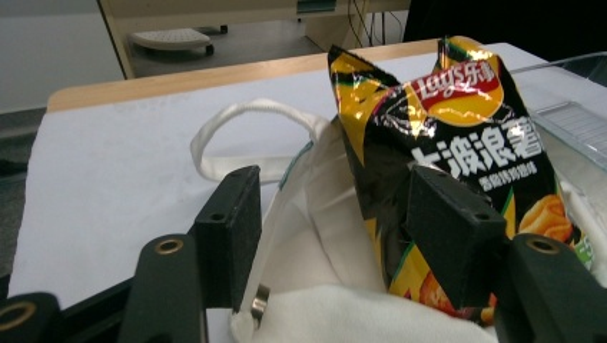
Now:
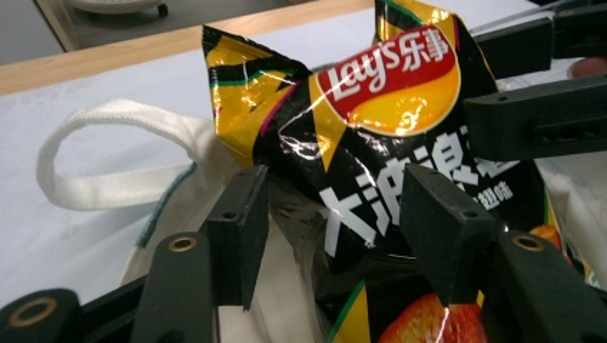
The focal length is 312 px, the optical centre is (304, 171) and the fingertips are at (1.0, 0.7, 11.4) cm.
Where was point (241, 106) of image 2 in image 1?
[351, 99]
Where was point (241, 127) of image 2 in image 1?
[355, 111]
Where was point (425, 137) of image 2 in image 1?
[477, 128]
